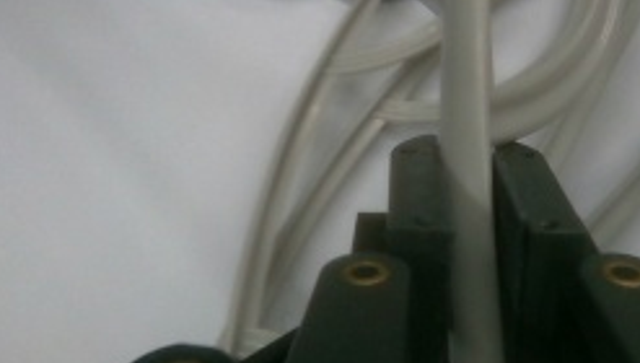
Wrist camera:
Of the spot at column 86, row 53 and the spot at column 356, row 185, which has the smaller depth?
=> spot at column 356, row 185
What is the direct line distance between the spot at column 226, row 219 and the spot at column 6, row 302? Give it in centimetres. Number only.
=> 8.3
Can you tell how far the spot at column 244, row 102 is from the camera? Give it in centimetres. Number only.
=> 23.3
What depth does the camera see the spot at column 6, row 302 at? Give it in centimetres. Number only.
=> 22.5
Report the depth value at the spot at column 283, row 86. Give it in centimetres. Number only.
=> 23.3
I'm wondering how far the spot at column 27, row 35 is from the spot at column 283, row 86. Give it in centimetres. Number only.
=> 11.9
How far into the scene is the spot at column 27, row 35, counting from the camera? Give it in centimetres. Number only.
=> 26.3
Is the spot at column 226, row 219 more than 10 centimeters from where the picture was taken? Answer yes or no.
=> yes
